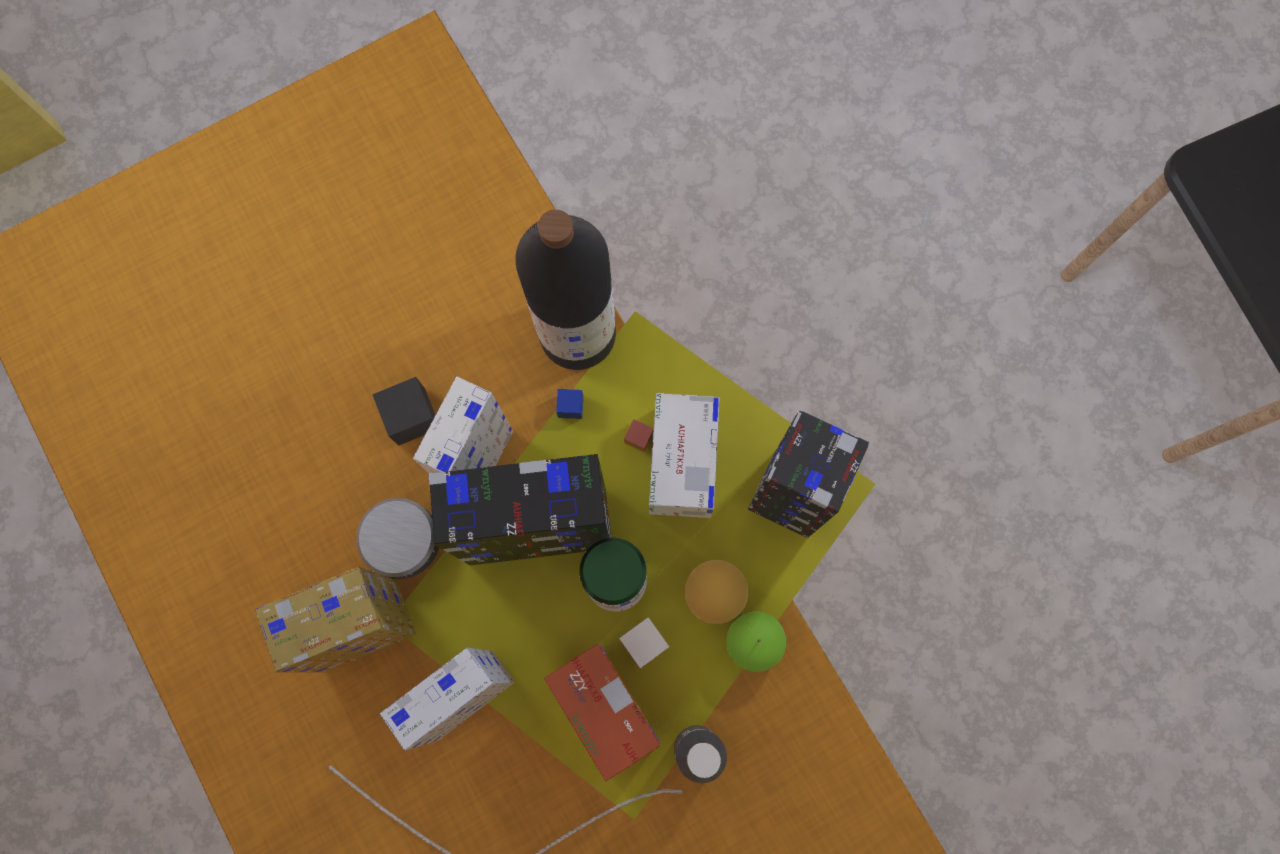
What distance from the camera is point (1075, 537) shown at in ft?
6.525

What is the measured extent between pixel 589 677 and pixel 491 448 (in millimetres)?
260

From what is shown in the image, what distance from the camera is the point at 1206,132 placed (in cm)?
215.7

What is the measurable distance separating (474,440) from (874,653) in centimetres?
110.1

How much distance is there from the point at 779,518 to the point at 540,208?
0.457 meters

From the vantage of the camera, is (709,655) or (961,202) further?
(961,202)

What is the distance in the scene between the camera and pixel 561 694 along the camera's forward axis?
1101mm

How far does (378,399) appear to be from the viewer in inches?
47.21

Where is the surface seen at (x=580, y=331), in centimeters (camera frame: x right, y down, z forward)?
(-6.0, -9.6, 112.0)

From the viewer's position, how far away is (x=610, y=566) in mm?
1087

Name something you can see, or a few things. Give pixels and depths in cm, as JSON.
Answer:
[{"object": "box", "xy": [602, 712], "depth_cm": 109.7}, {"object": "bottle", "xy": [700, 754], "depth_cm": 101.6}]

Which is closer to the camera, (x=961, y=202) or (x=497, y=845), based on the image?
(x=497, y=845)

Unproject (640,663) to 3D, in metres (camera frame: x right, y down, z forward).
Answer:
(0.001, 0.245, 1.150)

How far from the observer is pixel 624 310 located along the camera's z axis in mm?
2087

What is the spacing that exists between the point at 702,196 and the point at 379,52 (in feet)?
2.961

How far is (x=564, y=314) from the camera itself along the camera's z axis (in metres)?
1.062

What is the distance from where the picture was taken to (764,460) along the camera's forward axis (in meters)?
1.233

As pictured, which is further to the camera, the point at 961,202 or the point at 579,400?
the point at 961,202
